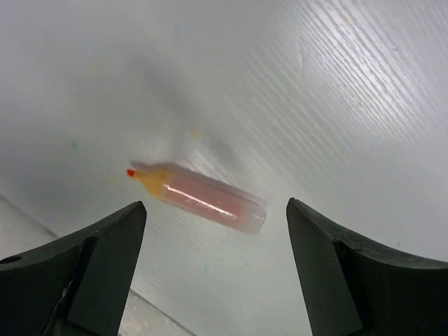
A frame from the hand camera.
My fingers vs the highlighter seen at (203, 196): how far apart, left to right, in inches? left by 0.4 in
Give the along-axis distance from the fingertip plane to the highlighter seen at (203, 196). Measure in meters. 0.033 m
